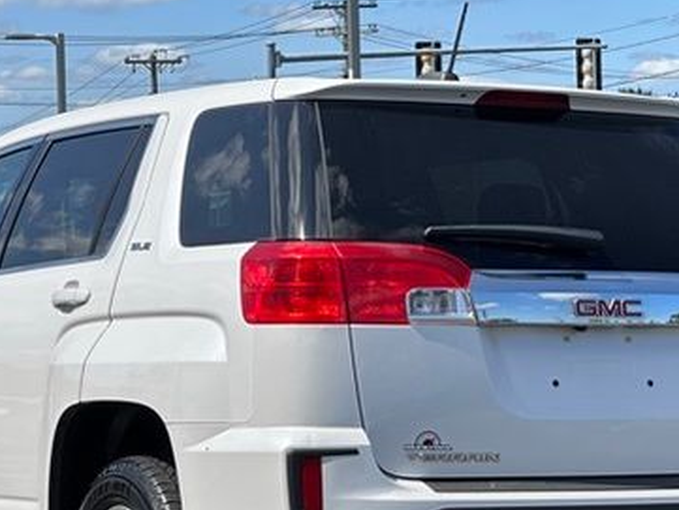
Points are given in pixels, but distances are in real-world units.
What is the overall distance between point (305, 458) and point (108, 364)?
3.09 feet

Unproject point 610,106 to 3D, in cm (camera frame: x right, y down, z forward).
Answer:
(80, -44, 603)

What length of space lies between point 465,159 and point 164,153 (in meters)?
0.98

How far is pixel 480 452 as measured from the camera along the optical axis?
534cm

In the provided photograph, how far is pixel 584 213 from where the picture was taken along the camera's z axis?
5753mm

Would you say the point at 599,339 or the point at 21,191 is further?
the point at 21,191

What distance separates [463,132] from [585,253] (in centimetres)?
49

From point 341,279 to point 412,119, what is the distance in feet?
2.05

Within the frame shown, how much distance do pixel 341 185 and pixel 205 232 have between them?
1.55 feet

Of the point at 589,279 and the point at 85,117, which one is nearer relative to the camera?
the point at 589,279

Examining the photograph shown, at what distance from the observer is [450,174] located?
18.5ft

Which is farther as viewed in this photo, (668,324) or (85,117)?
(85,117)

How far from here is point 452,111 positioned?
579 cm

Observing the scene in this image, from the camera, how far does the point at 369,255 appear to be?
17.6ft

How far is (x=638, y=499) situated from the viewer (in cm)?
545

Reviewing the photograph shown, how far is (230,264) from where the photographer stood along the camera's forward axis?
5511 mm

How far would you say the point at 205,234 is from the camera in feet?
18.8

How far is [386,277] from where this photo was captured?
534cm

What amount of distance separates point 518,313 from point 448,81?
0.79 metres

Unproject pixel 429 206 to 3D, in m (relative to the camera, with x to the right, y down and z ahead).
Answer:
(0.25, -0.13, 5.54)

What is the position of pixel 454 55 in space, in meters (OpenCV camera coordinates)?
(0.48, -0.83, 8.46)
